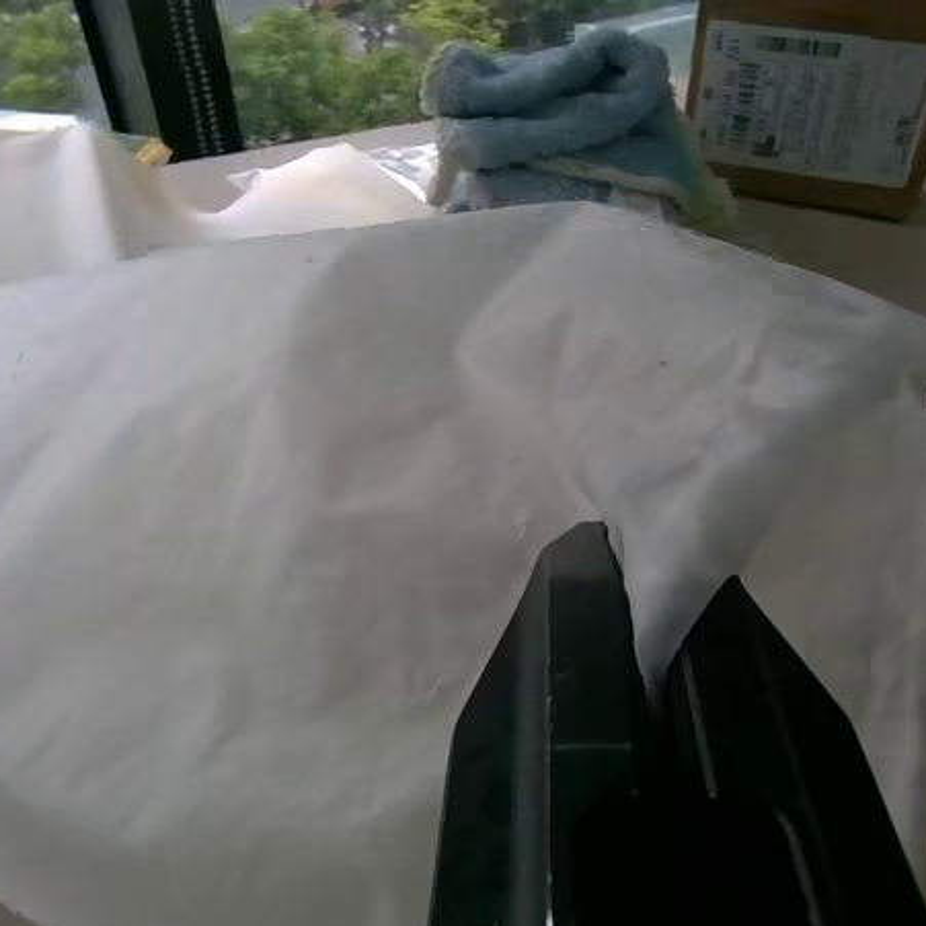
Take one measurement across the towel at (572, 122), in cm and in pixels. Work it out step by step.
True span: about 12.1 cm
Edges: (430, 113), (690, 130)
Apparent span = sqrt((690 - 430)^2 + (130 - 113)^2) = 261 px
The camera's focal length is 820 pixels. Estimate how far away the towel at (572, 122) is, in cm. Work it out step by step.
Depth = focal length * true span / apparent span = 820 * 12.1 / 261 = 38.0 cm
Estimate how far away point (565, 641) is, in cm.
6.8
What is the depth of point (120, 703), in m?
0.11
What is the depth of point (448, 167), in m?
0.36
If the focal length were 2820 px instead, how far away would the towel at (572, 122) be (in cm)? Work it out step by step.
Depth = focal length * true span / apparent span = 2820 * 12.1 / 261 = 130.7 cm
